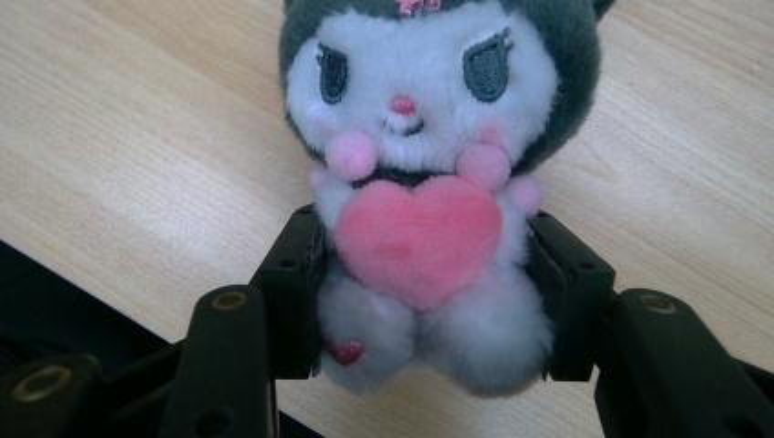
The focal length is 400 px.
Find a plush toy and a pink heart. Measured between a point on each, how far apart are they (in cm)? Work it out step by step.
Plush toy: pixel (439, 86), depth ≈ 6.6 cm
Pink heart: pixel (415, 238), depth ≈ 6.6 cm
Offset in the image plane ≈ 2.5 cm
Depth offset = 6.6 - 6.6 = 0.0 cm
Distance = sqrt(offset in the image plane^2 + depth offset^2) = sqrt(2.5^2 + 0.0^2) = 2.5 cm
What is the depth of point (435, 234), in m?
0.066
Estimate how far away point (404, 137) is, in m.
0.070
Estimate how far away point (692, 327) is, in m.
0.061
